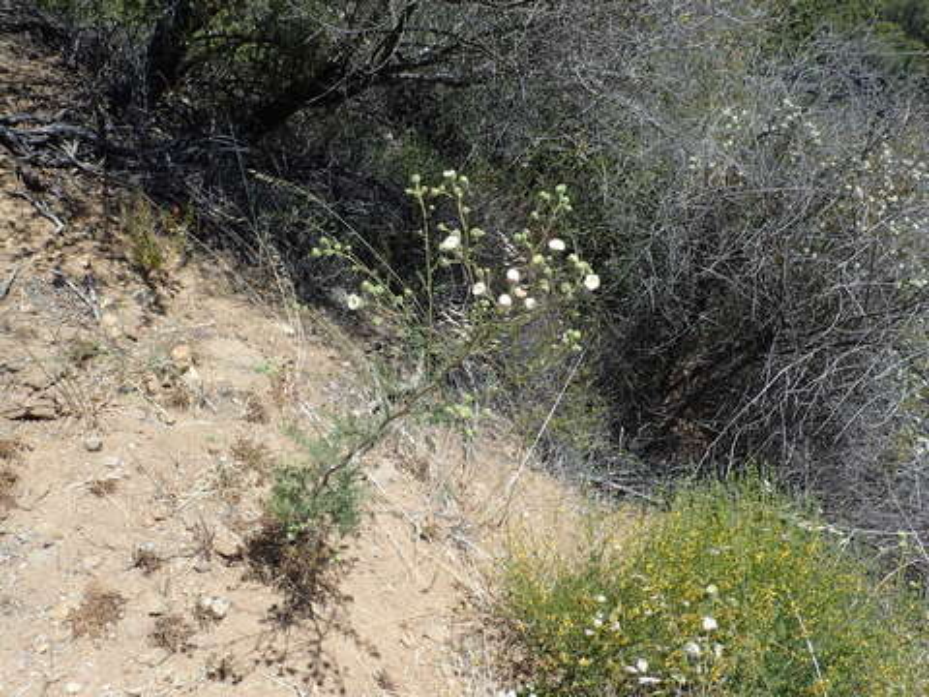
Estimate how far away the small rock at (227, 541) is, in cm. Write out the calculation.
Edge pixels: (222, 526), (223, 557)
True size: about 10.6 cm
Size in pixels = sqrt((223 - 222)^2 + (557 - 526)^2) = 31 px
Focal length: about 710 px
Distance = focal length * true size / size in pixels = 710 * 10.6 / 31 = 242.8 cm
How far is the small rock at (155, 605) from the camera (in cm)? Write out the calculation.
Edge pixels: (139, 602), (170, 602)
True size: about 9.4 cm
Size in pixels = 170 - 139 = 31 px
Distance = focal length * true size / size in pixels = 710 * 9.4 / 31 = 215.3 cm
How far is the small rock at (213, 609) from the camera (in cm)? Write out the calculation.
Edge pixels: (198, 606), (229, 606)
True size: about 9.7 cm
Size in pixels = 229 - 198 = 31 px
Distance = focal length * true size / size in pixels = 710 * 9.7 / 31 = 222.2 cm
